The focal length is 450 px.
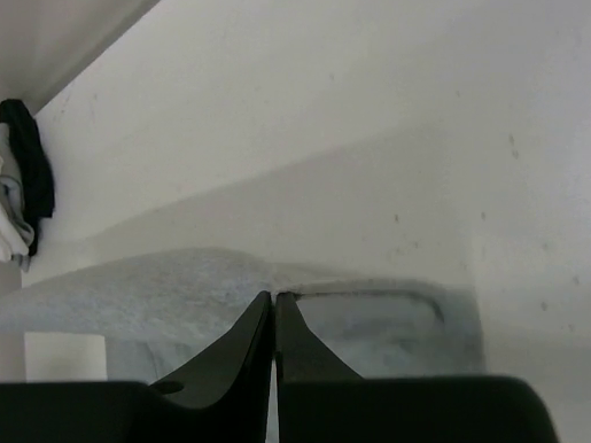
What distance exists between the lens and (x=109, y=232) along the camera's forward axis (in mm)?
525

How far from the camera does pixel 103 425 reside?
0.102 ft

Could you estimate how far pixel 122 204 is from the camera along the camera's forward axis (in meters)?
0.51

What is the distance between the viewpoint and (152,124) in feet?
1.54

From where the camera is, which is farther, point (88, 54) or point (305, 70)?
point (88, 54)

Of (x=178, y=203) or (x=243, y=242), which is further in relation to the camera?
(x=178, y=203)

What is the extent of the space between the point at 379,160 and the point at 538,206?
0.322 ft

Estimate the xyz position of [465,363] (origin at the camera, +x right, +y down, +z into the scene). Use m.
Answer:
(0.094, 0.079, 0.248)

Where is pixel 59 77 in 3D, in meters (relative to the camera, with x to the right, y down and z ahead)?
(-0.335, -0.204, 0.639)

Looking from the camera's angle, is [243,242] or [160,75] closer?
[243,242]

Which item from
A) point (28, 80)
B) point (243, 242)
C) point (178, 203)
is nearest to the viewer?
point (243, 242)

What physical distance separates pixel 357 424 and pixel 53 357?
72.5cm

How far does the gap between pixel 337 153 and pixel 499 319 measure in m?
0.15

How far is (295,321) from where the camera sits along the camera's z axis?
113mm

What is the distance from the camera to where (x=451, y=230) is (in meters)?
0.26

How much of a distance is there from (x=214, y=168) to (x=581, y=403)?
311mm

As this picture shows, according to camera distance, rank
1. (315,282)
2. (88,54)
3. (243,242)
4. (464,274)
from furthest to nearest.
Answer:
1. (88,54)
2. (243,242)
3. (315,282)
4. (464,274)

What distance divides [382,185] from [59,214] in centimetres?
51.5

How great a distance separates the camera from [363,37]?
0.989 feet

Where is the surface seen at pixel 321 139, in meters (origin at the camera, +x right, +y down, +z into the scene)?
(0.018, -0.057, 0.321)

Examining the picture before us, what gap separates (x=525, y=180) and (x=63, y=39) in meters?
0.58

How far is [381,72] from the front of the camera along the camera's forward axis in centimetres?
29.2

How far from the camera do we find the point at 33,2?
1.641 ft
